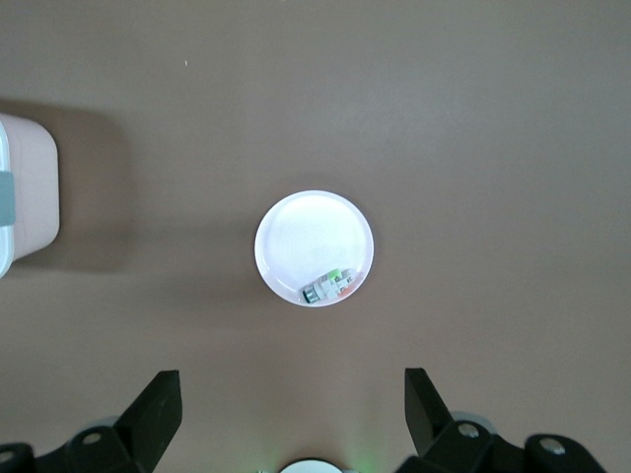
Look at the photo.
Q1. Which is closest to the camera between the white lidded box @ (25, 198) and the spot at (39, 285)?
A1. white lidded box @ (25, 198)

Q2. Of the spot at (443, 424) and the spot at (339, 326), which has the smaller depth?
A2. spot at (443, 424)

Q3. How much is the distance from the spot at (39, 285) to the pink plate @ (306, 232) (centimetres)? Roughly is fine.
A3. 45

Q4. At what distance from the camera does the pink plate @ (306, 232) appear (centimetres)? Roughly is fine.
A4. 60

Q5. Measure how far the white lidded box @ (25, 198) and the spot at (484, 349) are from each other. [centimetres] Roughly is fine.
A5. 72

Q6. What's the camera depth reading for the spot at (484, 349) (centimetres)? Roughly is fine.
A6. 64

Q7. Camera distance of the spot at (24, 86) (centimetres)? Roughly is fine.
A7. 56

